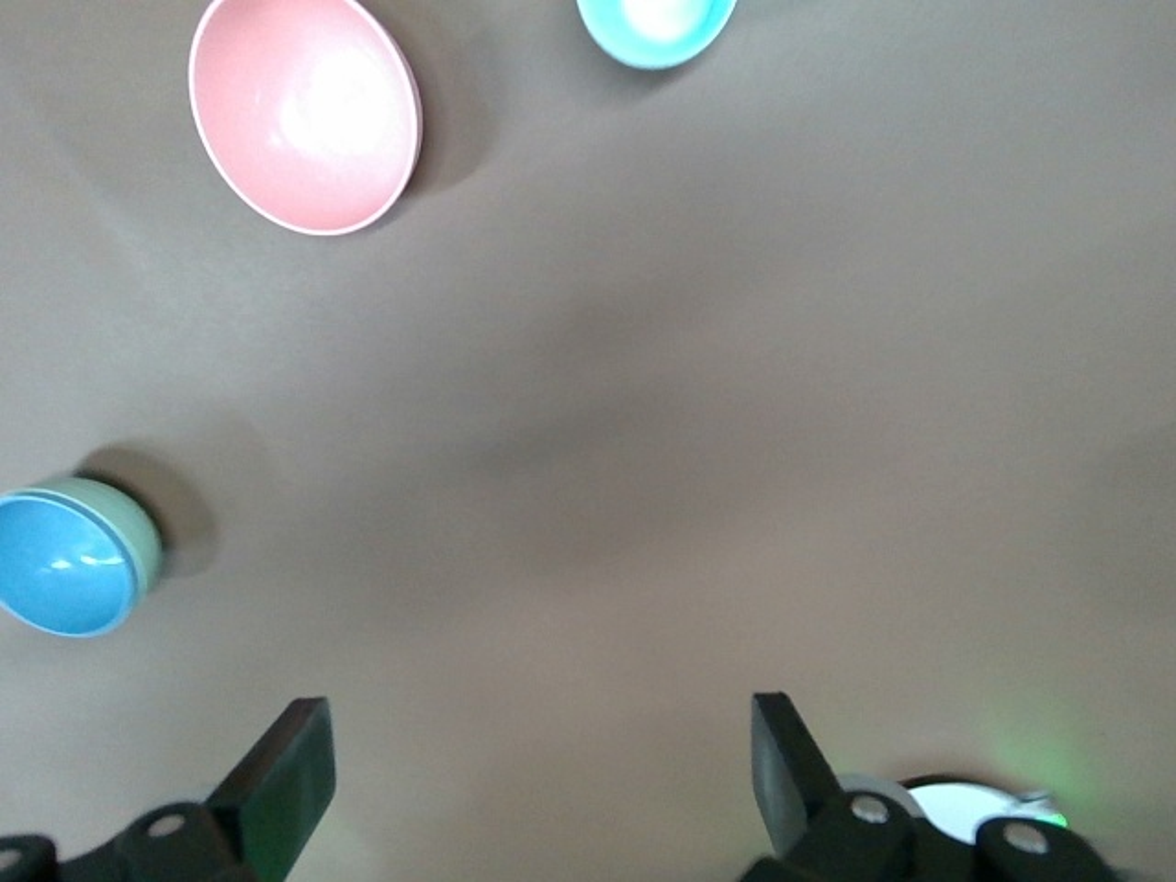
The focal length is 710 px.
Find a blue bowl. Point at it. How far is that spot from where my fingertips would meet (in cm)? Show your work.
Where the fingertips would meet: at (545, 702), depth ~ 16.4 cm
Blue bowl: at (79, 542), depth ~ 59.3 cm
Forward = object depth - fingertip depth = 59.3 - 16.4 = 42.9 cm
Right of the fingertips ~ -42.1 cm
Down from the fingertips ~ 2.4 cm
Distance = sqrt(forward**2 + right**2 + down**2) = sqrt(42.9**2 + (-42.1)**2 + 2.4**2) = 60.2 cm
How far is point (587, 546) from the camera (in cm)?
57.6
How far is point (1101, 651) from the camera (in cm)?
54.5
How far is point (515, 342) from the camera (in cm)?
50.4
